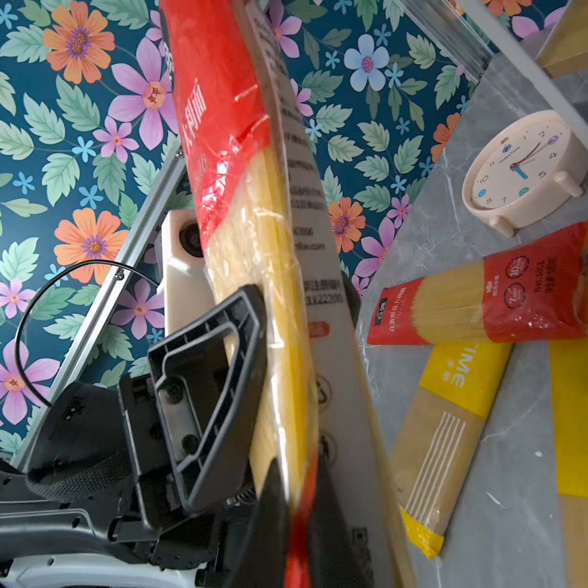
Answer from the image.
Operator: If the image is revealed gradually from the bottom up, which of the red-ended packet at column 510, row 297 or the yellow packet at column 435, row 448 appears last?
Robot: The red-ended packet
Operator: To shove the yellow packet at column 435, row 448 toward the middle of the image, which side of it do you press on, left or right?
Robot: Right
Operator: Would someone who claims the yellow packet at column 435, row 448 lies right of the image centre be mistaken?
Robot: No
